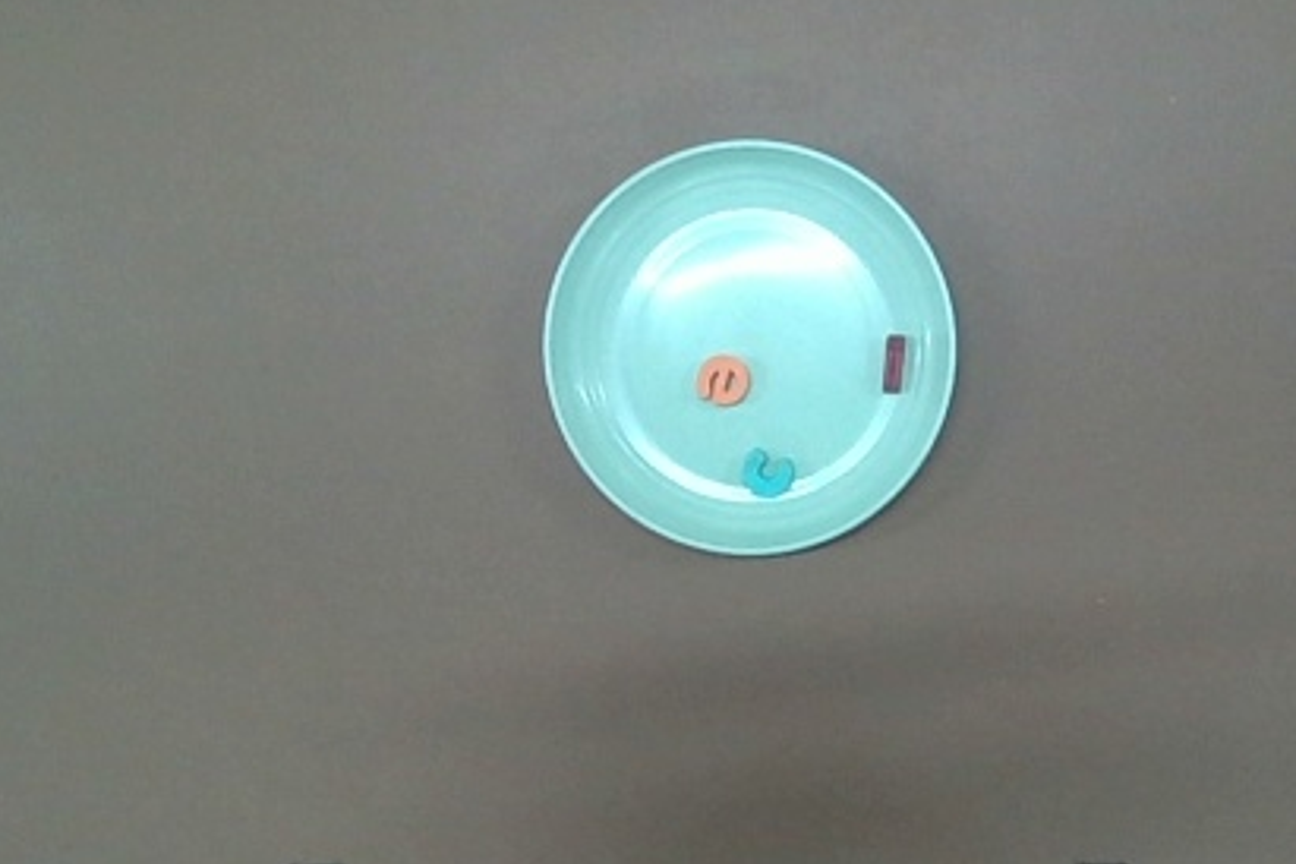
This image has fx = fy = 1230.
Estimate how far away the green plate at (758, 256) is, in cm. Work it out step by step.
True size: about 19.7 cm
Edge pixels: (750, 143), (750, 553)
Size in the image = 553 - 143 = 410 px
Distance = focal length * true size / size in the image = 1230 * 19.7 / 410 = 59.1 cm
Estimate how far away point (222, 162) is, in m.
0.611
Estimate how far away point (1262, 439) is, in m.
0.602
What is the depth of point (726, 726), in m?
0.619
